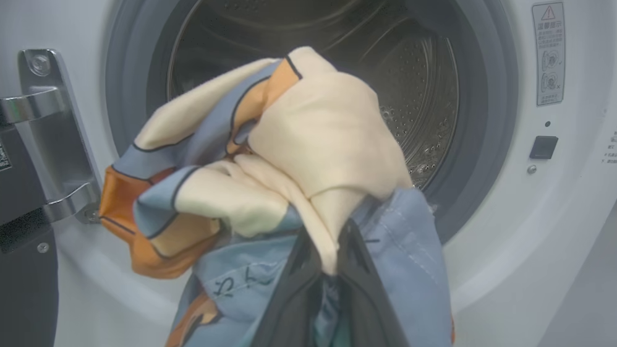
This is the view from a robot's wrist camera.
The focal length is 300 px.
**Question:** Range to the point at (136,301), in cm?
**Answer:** About 28.8 cm from the camera.

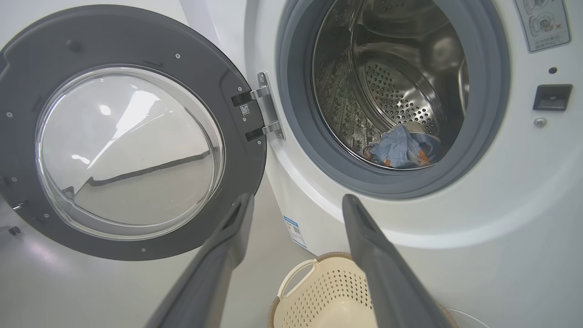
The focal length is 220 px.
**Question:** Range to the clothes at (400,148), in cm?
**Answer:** About 39.2 cm from the camera.

